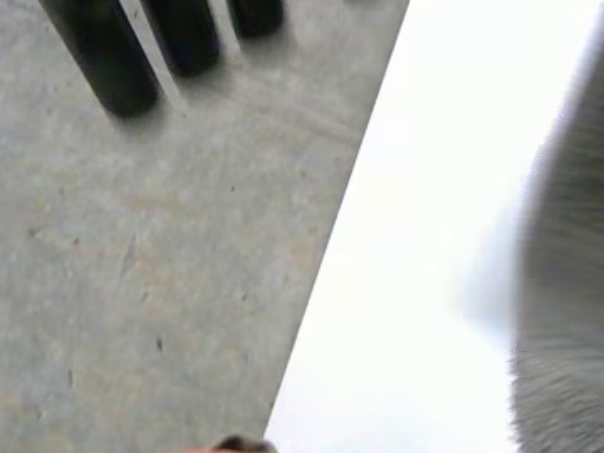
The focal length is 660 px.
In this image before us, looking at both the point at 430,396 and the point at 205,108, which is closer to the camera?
the point at 430,396

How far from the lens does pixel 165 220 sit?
51.2 cm

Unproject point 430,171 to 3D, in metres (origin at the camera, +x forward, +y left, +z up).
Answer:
(0.378, -0.075, 0.032)

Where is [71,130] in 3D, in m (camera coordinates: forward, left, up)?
(0.496, 0.168, 0.071)

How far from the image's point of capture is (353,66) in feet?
1.807

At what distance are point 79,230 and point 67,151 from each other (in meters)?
0.058

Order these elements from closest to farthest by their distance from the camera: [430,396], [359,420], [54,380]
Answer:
1. [430,396]
2. [359,420]
3. [54,380]

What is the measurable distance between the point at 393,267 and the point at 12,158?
288 mm

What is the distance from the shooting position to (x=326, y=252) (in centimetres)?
53.4

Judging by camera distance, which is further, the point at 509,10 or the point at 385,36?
the point at 385,36

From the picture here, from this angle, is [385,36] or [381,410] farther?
[385,36]

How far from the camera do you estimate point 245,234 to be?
52.7 centimetres

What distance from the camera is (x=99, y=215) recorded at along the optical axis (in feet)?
1.641

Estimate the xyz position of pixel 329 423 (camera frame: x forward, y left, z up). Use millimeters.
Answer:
(397, -17, -118)

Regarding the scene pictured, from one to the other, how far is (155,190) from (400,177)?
0.194 meters

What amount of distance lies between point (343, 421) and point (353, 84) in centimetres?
28.9

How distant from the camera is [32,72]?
1.607 feet

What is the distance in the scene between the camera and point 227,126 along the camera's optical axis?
0.525 m

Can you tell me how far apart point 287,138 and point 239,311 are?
143 millimetres

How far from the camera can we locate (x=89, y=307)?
1.634 ft

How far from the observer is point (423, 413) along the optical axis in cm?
28.9

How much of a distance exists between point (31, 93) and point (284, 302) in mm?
245

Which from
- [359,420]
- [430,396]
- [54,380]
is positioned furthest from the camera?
[54,380]
